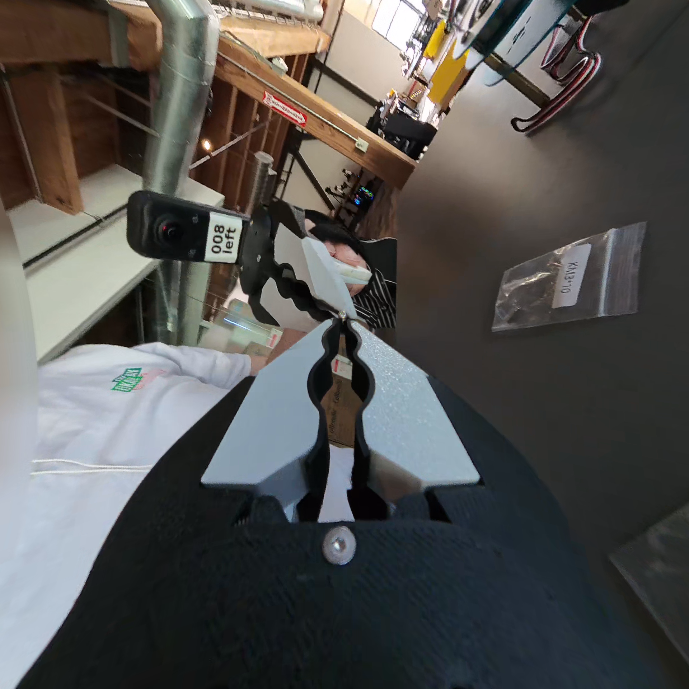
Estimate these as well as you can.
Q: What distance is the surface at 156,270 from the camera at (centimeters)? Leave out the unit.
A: 324
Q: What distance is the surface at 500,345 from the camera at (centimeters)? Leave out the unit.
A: 15
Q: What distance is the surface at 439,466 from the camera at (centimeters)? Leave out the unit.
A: 7
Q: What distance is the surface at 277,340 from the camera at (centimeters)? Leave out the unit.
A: 293
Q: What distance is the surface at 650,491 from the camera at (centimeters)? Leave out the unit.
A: 8
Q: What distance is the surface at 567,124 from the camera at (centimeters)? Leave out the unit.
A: 18
